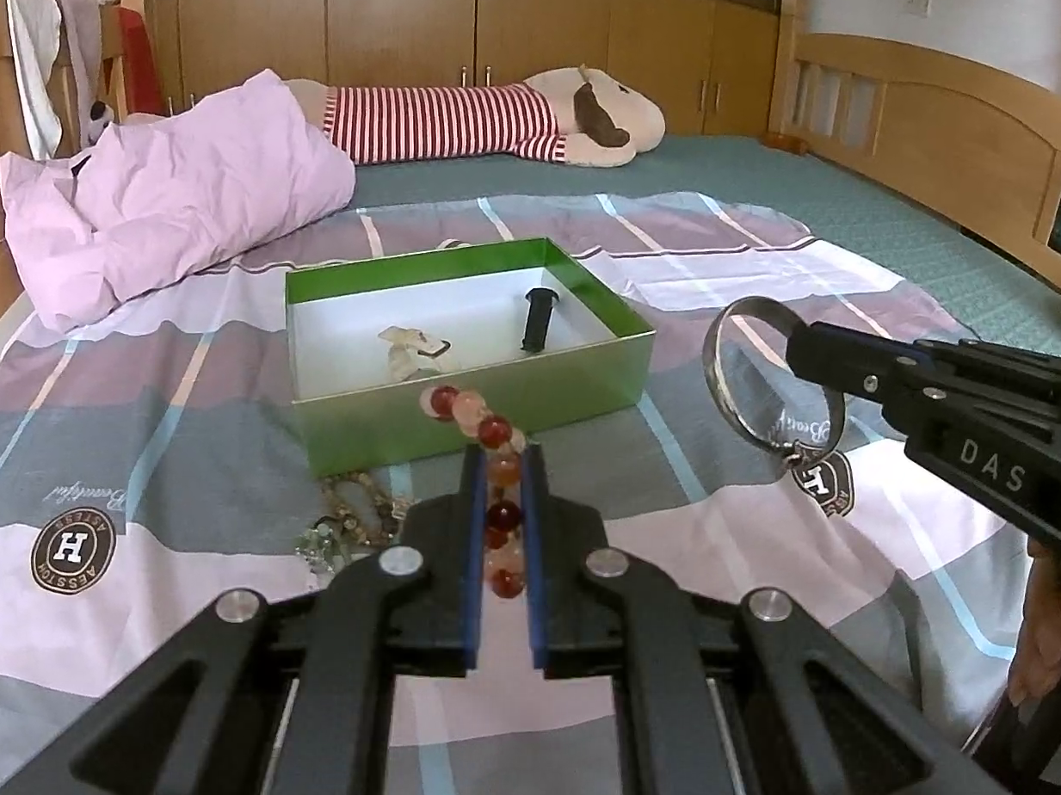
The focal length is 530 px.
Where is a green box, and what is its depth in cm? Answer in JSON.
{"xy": [358, 422], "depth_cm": 33.9}
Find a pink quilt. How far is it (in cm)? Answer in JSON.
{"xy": [171, 196], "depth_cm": 58.7}
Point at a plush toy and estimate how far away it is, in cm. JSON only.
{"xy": [573, 114], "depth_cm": 110.8}
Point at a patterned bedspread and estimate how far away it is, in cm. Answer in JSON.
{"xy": [152, 417], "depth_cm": 37.3}
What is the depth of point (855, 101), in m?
1.232
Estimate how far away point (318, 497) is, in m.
0.342
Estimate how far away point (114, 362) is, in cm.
44.8
